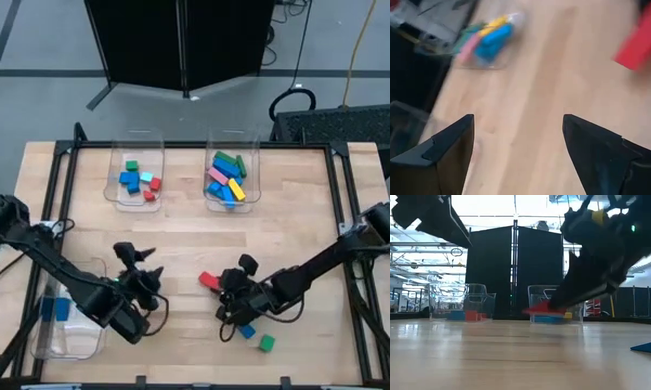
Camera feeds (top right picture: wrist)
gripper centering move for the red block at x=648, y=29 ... Right 143 millimeters; up 51 millimeters.
